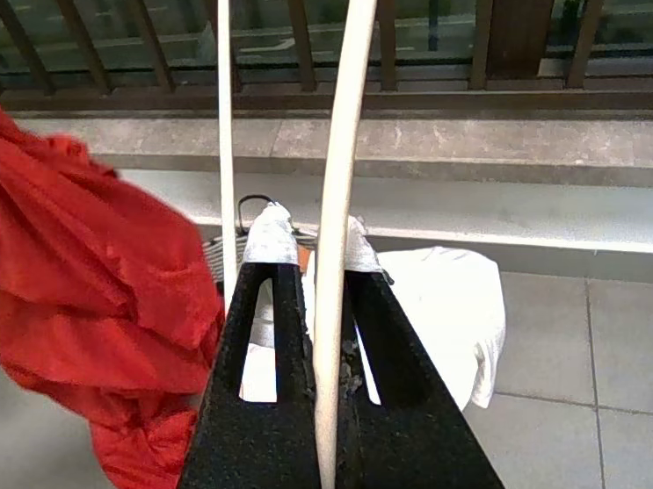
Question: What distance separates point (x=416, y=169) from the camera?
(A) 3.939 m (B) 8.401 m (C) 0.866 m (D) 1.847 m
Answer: C

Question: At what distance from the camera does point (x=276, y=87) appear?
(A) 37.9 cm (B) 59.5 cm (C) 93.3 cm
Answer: C

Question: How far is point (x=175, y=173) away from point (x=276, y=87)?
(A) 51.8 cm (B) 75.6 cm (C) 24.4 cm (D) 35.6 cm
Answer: C

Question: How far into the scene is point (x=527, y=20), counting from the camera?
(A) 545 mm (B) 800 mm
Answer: B

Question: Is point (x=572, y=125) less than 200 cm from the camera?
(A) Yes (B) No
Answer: A

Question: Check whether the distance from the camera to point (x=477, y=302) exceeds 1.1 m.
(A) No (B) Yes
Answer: A

